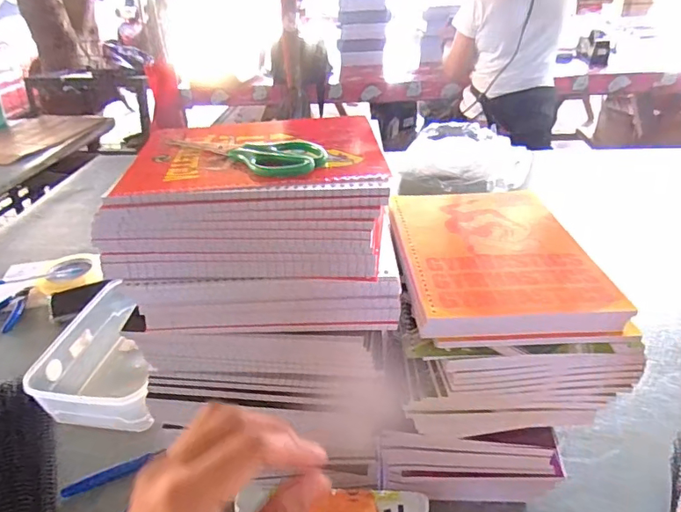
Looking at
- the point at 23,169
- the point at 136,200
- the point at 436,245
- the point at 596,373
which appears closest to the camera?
the point at 136,200

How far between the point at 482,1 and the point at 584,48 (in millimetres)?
1004

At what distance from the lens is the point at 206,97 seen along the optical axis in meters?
2.502

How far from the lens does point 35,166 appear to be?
1.947 meters

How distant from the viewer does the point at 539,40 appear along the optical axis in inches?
70.09

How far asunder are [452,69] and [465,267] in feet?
6.262

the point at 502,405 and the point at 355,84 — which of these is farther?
the point at 355,84

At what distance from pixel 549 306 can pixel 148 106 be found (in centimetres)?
264.1

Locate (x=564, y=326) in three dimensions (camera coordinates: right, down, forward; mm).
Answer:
(157, 50, 362)

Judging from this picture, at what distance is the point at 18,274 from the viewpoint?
927 mm

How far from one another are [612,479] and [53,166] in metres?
2.265

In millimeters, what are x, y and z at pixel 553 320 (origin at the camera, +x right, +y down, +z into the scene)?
(149, 45, 361)

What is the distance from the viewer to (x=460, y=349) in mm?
366

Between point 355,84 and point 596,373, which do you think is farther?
point 355,84

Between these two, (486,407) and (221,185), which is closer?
(221,185)

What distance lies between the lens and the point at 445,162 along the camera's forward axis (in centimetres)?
121.1

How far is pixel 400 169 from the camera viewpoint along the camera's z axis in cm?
123.1

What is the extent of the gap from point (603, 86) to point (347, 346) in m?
2.384

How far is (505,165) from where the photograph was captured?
1.181 meters

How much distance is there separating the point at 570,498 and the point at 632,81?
7.080ft

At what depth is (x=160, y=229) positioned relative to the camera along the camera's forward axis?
0.353 meters

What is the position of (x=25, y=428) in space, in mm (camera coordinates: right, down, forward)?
(-384, 211, 603)

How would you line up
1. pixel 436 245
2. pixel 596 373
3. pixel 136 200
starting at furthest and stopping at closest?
pixel 436 245 → pixel 596 373 → pixel 136 200
